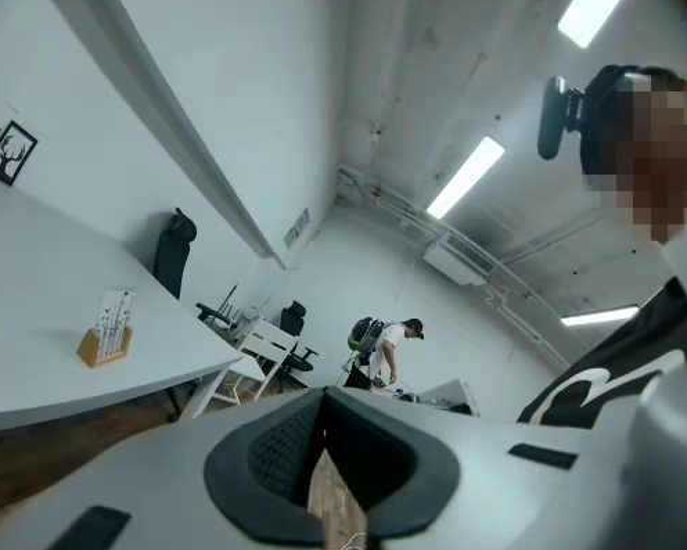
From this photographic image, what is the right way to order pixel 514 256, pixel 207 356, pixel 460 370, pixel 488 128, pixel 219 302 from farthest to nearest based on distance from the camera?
1. pixel 460 370
2. pixel 514 256
3. pixel 219 302
4. pixel 488 128
5. pixel 207 356

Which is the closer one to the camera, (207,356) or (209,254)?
(207,356)

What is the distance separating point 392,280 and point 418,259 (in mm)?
602

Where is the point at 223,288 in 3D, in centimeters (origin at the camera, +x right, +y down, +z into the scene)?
(-125.1, 13.1, 197.9)

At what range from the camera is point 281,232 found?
2325mm

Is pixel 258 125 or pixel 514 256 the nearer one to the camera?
pixel 258 125

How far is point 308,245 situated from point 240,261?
1.377 m

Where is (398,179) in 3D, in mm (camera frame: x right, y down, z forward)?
(722, -1250, 2621)

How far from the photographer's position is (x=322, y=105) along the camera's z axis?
163.5 centimetres

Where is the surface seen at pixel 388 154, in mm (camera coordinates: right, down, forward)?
(551, -1441, 2342)

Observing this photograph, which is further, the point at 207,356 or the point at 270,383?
the point at 270,383

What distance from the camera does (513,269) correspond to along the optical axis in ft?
9.166

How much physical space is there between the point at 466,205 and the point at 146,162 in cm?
300.0

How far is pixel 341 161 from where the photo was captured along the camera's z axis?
2.715 m

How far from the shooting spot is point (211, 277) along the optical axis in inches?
67.17

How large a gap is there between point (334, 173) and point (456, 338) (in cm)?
314.1

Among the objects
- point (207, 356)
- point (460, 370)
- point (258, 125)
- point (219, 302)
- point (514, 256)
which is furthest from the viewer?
point (460, 370)

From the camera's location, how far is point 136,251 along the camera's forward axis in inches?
35.33

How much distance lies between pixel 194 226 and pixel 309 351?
2129 millimetres

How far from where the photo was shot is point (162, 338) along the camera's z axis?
40.8cm

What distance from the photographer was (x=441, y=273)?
3399 mm

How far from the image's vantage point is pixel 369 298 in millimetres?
3183

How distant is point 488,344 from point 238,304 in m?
4.004
